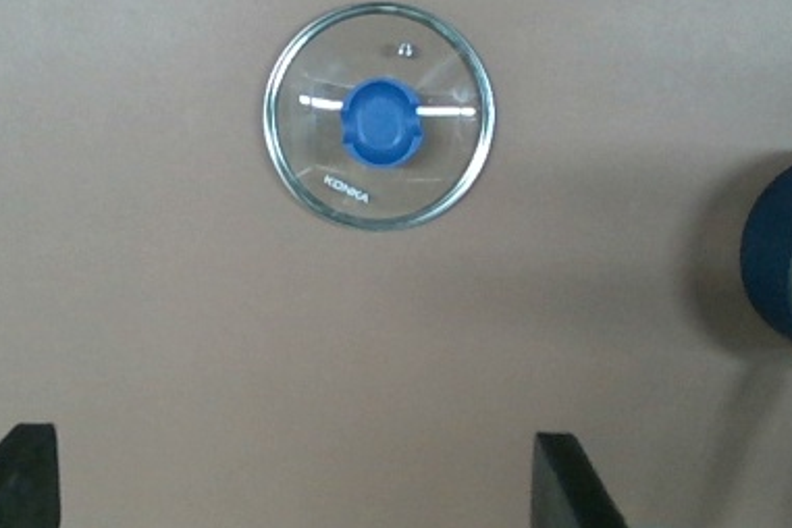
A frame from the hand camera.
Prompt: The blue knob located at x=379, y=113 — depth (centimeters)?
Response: 55.6 centimeters

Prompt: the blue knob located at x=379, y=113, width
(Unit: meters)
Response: 0.052 meters

